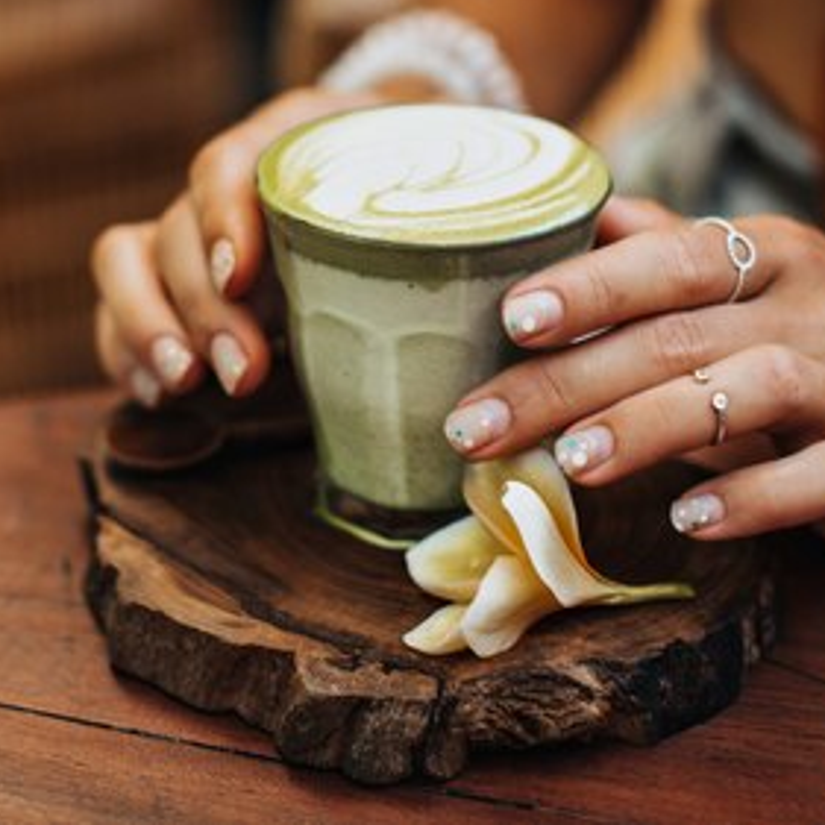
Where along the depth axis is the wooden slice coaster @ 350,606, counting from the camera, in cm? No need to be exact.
72 centimetres
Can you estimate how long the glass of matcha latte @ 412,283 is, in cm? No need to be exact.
10 centimetres
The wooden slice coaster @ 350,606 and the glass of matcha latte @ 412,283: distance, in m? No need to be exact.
0.08 metres
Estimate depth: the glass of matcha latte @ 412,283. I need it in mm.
693 millimetres
